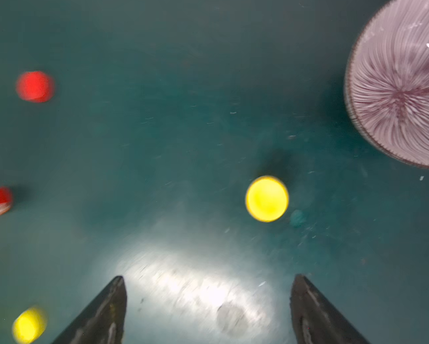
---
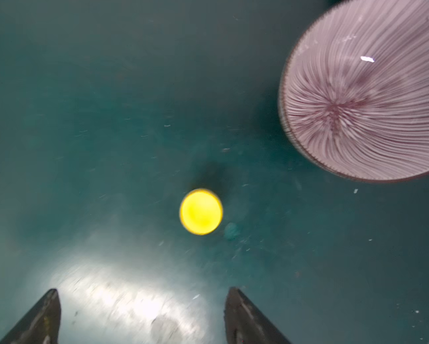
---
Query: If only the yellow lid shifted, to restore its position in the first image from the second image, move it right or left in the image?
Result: Right
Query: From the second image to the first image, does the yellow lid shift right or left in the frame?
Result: Right
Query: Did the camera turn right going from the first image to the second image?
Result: Yes
